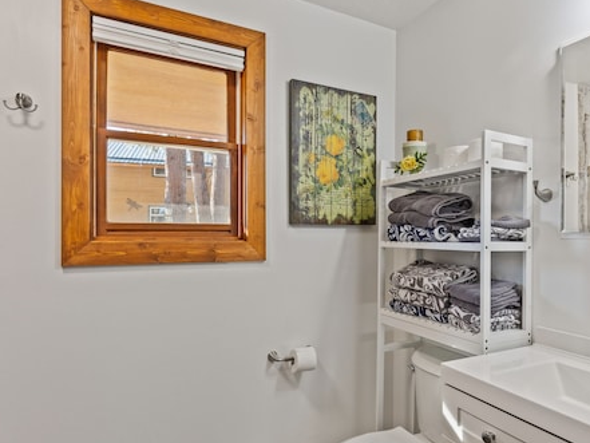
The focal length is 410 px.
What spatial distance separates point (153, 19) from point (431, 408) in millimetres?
1984

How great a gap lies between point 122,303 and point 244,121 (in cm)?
95

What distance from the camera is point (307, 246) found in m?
2.03

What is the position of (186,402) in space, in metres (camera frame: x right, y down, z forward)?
(-0.46, 0.78, 1.78)

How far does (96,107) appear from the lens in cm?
173

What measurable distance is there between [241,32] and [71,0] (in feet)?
2.15

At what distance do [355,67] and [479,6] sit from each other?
660mm

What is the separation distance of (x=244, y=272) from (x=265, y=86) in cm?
88

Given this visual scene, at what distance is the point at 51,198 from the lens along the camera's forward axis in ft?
5.26

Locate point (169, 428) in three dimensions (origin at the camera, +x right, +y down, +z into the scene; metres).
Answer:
(-0.52, 0.87, 1.75)

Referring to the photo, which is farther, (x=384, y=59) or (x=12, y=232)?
(x=384, y=59)

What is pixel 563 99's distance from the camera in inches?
53.4

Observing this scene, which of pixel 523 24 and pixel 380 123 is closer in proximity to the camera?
pixel 523 24

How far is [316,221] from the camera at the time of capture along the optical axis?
203 cm

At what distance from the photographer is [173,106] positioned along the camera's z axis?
1881mm

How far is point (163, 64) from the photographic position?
6.12ft

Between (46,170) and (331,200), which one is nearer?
(46,170)

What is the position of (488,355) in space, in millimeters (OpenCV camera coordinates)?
(657, 452, 1310)

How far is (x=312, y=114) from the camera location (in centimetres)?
202

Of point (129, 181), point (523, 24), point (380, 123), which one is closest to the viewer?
point (523, 24)

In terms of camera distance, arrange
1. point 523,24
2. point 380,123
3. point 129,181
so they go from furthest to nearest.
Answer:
point 380,123 → point 129,181 → point 523,24

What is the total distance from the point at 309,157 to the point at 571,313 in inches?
50.8

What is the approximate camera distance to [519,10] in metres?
1.54
